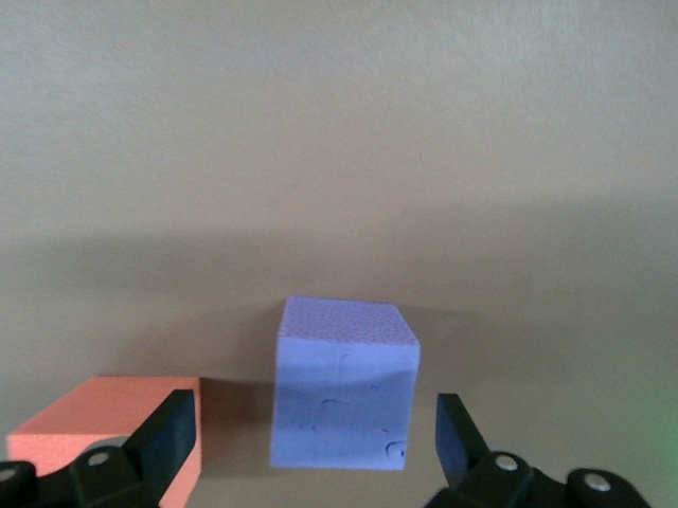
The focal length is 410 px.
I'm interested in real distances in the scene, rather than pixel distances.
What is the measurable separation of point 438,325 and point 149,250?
158mm

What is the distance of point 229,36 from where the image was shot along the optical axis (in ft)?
0.60

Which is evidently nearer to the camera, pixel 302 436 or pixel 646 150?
pixel 302 436

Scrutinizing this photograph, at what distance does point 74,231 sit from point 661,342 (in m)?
0.33

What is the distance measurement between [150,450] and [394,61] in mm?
182

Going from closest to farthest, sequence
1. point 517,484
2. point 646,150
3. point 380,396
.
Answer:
point 517,484 → point 380,396 → point 646,150

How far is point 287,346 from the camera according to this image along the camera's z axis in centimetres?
16.5

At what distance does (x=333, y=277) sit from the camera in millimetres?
217

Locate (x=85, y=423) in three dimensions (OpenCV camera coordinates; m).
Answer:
(-0.109, 0.070, 0.173)

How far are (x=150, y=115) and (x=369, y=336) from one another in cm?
14.3

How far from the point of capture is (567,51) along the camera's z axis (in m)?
0.19

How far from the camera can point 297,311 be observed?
19.5 cm

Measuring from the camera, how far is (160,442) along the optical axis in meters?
0.12

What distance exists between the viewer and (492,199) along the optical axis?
20.9 centimetres

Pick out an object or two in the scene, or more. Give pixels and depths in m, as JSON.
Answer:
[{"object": "dark purple block", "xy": [344, 384], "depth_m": 0.170}]

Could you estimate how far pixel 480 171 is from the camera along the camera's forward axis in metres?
0.20

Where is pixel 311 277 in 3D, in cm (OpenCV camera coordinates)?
(-1.6, 1.0, 21.6)

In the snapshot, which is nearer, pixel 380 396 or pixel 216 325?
pixel 380 396
